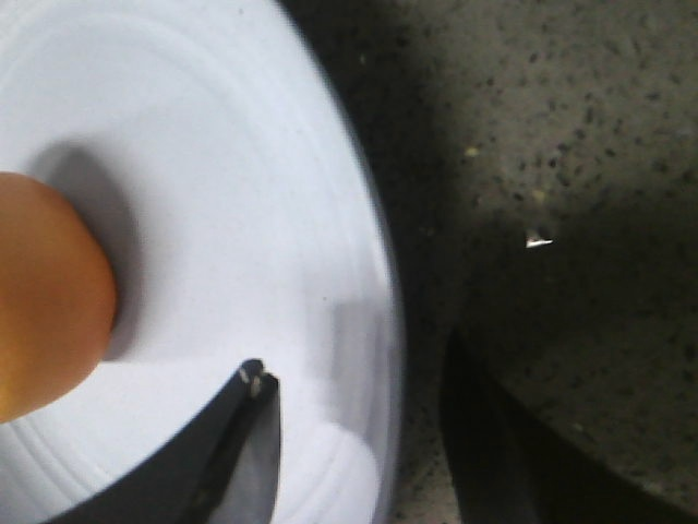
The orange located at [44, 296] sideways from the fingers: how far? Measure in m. left: 0.084 m
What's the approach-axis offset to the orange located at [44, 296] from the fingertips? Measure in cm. 3.2 cm
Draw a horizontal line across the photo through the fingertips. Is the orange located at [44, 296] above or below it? above
